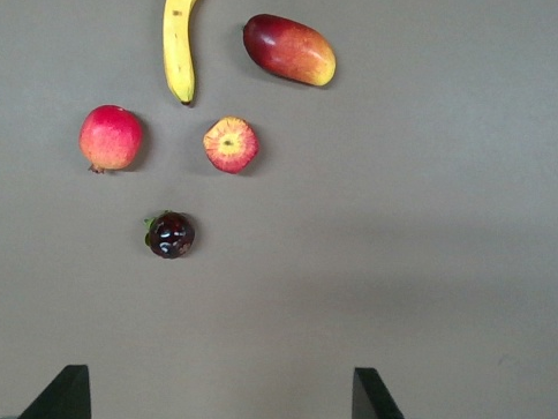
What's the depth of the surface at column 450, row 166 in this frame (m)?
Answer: 0.617 meters.
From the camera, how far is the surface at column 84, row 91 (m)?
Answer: 0.580 meters.
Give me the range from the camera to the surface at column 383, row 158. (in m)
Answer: 0.611 meters.
